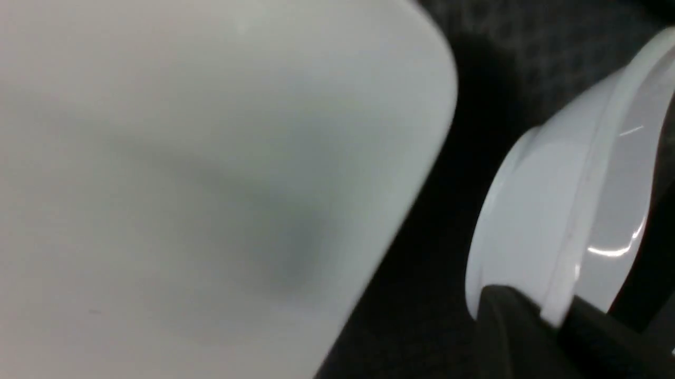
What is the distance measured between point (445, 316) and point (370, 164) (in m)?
0.09

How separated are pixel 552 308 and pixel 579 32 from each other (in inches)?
5.86

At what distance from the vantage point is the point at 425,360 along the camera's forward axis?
245 millimetres

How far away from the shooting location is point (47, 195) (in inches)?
7.48

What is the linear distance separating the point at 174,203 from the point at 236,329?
0.07 meters

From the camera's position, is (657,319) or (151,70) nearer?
(151,70)

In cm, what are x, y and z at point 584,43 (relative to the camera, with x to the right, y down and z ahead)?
(9.9, -6.5, 20.1)

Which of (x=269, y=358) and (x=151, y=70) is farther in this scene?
(x=269, y=358)

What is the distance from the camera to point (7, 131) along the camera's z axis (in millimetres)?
179

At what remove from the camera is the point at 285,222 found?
8.24 inches

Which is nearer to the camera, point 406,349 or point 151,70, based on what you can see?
point 151,70

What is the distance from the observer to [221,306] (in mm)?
219

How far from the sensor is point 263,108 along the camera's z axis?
0.19 m

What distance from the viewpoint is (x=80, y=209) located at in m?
0.19

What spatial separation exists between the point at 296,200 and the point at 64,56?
0.10 m

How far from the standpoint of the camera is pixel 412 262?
226 millimetres

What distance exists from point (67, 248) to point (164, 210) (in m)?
0.04

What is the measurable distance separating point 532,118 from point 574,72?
0.03 metres

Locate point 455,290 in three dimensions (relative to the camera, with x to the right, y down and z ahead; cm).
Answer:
(5.3, 4.5, 23.4)

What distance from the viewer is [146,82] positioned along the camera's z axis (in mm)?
181

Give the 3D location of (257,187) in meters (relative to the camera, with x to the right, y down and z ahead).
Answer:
(-0.038, -0.004, 0.202)
